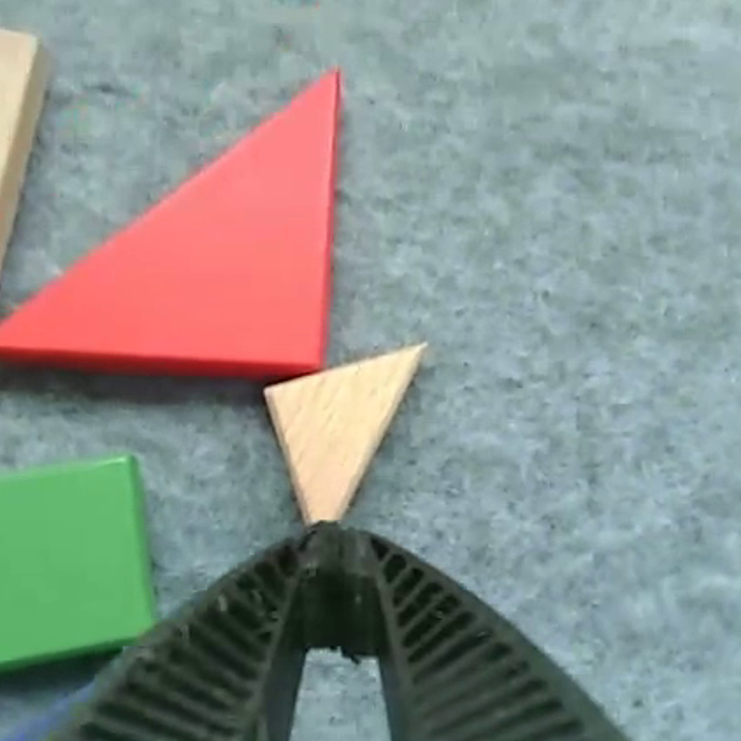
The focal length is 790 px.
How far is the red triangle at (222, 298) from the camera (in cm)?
16.3
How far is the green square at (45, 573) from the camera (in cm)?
14.1
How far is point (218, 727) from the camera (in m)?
0.08
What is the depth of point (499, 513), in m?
0.16
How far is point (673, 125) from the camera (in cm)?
18.9
